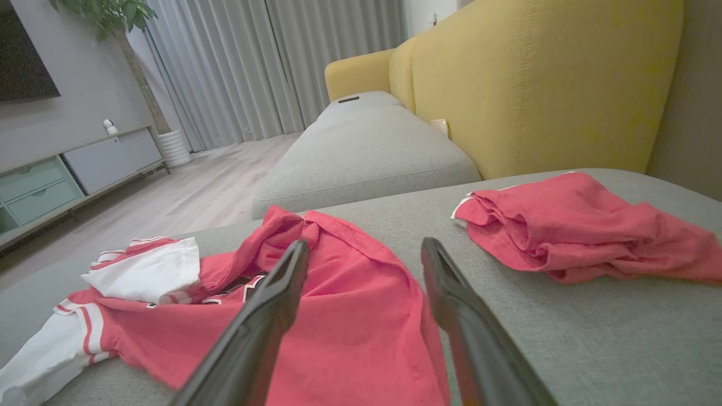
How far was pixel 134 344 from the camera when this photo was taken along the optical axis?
215mm

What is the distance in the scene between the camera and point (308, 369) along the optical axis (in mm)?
178

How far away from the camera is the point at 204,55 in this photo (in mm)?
3191

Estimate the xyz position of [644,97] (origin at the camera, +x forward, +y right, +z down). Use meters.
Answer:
(0.474, 0.508, -0.231)

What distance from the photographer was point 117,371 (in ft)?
0.71

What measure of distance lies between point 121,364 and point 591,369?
34.2cm

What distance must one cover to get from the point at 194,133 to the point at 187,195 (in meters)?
2.15

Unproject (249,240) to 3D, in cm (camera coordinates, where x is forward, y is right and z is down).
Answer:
(25.3, -10.2, 1.4)

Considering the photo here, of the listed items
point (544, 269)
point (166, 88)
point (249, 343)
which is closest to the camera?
point (249, 343)

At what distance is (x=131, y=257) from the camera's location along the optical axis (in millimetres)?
306

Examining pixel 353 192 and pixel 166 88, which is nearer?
pixel 353 192

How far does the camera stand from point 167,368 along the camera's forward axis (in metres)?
0.20

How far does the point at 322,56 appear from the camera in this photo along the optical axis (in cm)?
324.1

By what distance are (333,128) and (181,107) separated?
3454 millimetres

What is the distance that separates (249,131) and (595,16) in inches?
149.93

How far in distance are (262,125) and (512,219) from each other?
387.5 centimetres

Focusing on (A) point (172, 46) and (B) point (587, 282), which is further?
(A) point (172, 46)

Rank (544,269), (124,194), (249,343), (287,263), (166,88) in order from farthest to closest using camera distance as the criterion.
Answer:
(166,88) → (124,194) → (544,269) → (287,263) → (249,343)

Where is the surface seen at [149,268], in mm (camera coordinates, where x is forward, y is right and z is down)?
(294, -228, 46)

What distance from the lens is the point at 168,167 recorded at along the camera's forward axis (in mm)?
2781

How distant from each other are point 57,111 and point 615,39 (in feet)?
10.92

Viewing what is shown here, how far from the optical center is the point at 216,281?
0.25 meters

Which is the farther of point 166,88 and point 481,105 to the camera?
point 166,88
